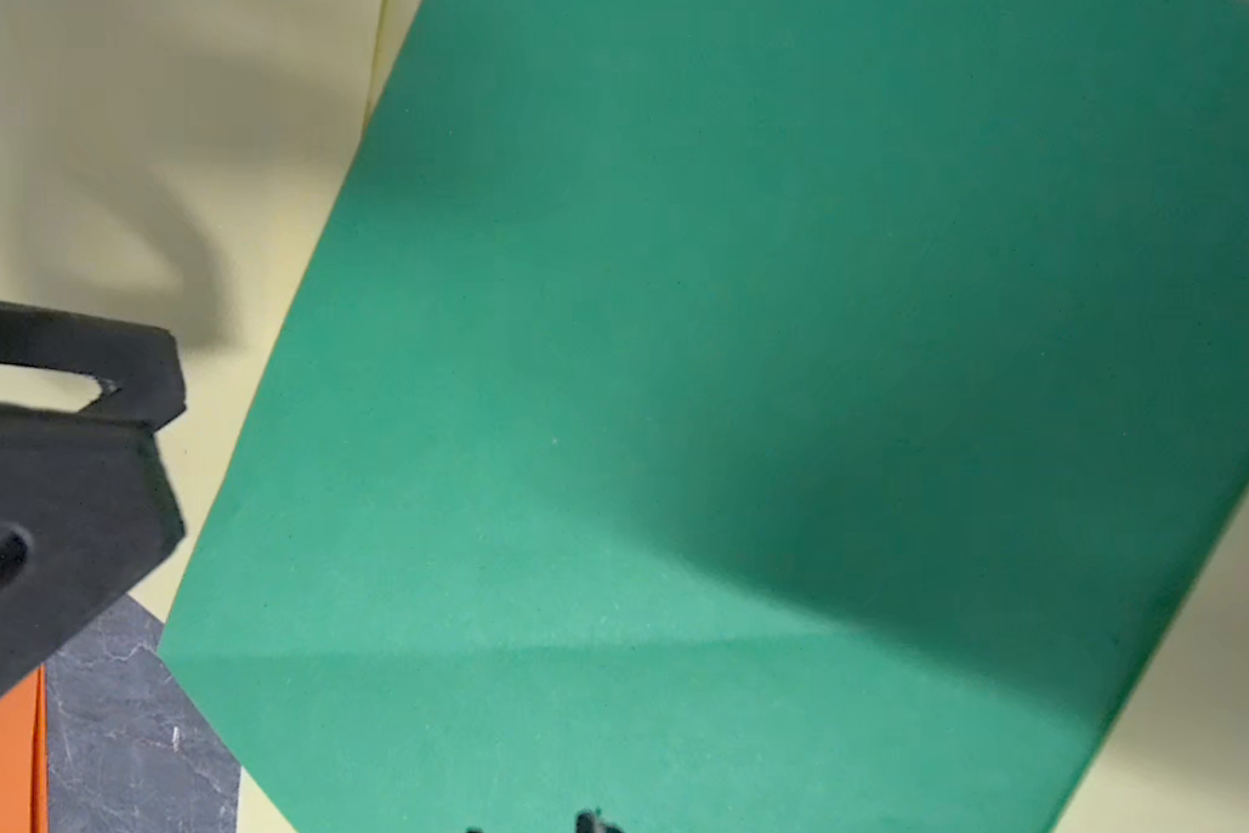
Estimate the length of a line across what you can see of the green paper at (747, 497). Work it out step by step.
Real size: about 14.2 cm
Edge pixels: (302, 286), (1130, 680)
Size in pixels = sqrt((1130 - 302)^2 + (680 - 286)^2) = 917 px
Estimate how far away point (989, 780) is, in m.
0.112
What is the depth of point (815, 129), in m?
0.111
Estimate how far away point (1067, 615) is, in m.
0.105
